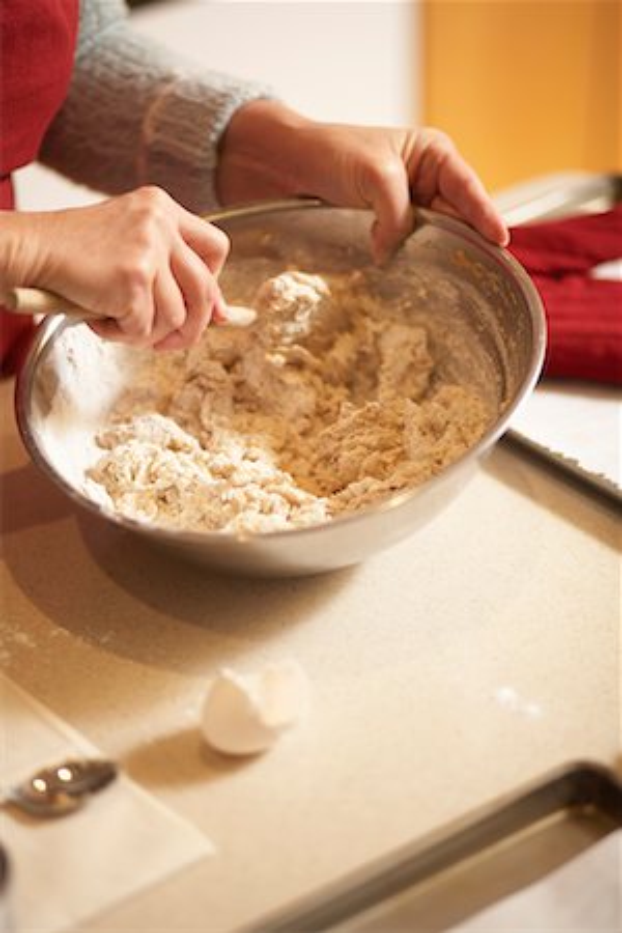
(1) If you measured the dough near x=287, y=415 with a tape, what would you get along its longest side (millimeters)?
Solution: Approx. 221 millimeters
(2) Distance, the dough near x=287, y=415 to the stainless steel mixing bowl near x=457, y=322 (millimeters)?
Solution: Approx. 115 millimeters
(3) Measure the stainless steel mixing bowl near x=457, y=322 for me, longest side. [millimeters]
Solution: Approx. 281 millimeters
